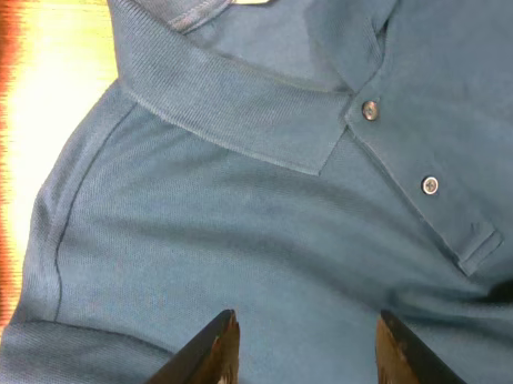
Judging by the wrist camera, the tool tip reaches alignment with the button at <370, 107> by moving up.
From the end effector fingertips to the blue cloth at <234, 199> it is 0.132 m.
Looking through the camera, the button at <370, 107> is about 0.224 m away.
